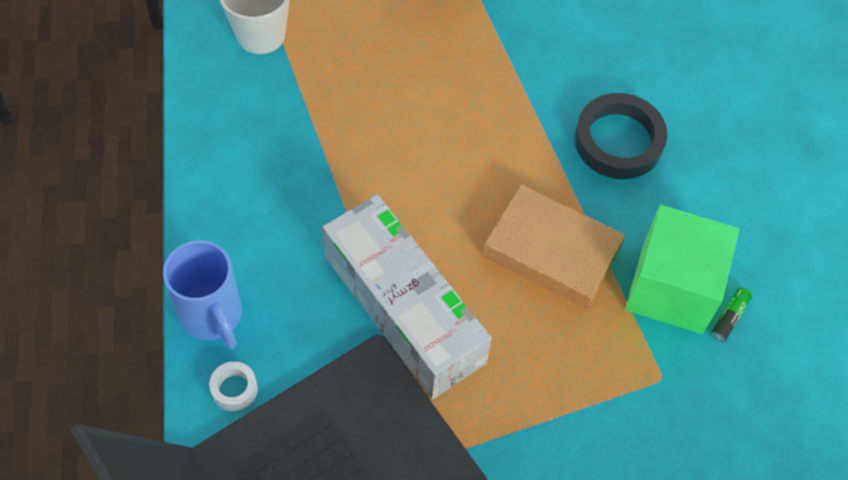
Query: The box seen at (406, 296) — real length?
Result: 0.21 m
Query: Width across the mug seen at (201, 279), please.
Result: 0.06 m
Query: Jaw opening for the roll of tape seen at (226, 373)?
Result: 0.05 m
